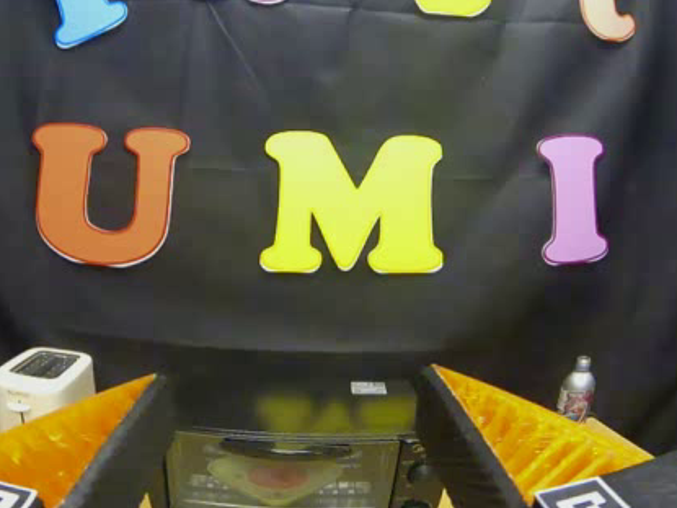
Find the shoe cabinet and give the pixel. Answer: not visible
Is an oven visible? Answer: yes
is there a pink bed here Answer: no
